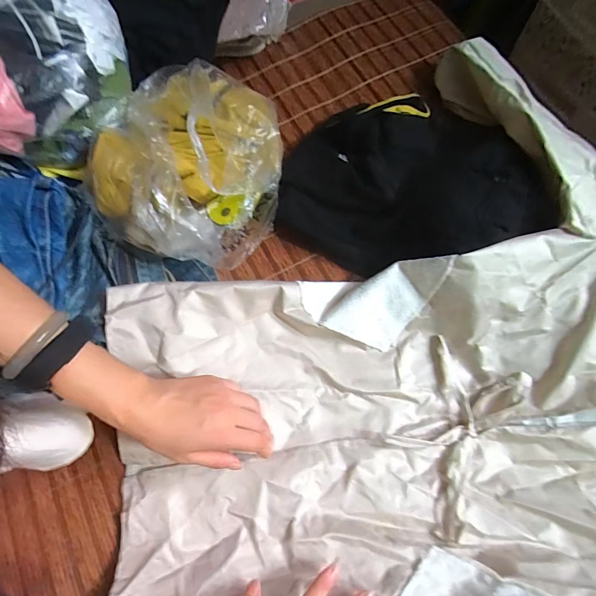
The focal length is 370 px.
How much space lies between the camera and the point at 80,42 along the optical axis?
47.3cm

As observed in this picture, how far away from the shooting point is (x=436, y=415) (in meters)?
0.47

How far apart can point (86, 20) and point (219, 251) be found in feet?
1.12

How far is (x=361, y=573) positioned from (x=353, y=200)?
456 mm

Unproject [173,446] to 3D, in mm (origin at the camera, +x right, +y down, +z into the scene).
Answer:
(-121, 145, 358)

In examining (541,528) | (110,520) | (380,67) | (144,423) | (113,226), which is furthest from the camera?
(380,67)

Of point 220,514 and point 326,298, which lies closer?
point 220,514

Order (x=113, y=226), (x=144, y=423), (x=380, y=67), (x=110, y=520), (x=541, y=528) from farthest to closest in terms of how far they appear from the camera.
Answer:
1. (x=380, y=67)
2. (x=113, y=226)
3. (x=110, y=520)
4. (x=541, y=528)
5. (x=144, y=423)

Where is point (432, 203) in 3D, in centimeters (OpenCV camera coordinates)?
(17.7, -12.4, 48.5)

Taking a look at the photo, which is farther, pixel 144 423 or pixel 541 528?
pixel 541 528

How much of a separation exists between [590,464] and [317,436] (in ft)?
1.03

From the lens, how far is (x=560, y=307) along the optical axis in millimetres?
450

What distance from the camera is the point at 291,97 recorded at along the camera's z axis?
654 mm

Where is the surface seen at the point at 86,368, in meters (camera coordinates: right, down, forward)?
(-0.189, 0.063, 0.329)

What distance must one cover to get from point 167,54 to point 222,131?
18.8cm

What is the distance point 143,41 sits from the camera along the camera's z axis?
56.3 cm

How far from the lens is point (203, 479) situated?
45.0 centimetres

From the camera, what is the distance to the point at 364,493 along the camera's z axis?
0.42 meters

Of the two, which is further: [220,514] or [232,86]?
[232,86]

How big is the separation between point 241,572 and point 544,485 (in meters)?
0.36

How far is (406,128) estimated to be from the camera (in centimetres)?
53.2

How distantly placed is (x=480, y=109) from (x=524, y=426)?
44.2cm

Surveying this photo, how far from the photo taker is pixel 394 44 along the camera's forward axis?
0.65 m
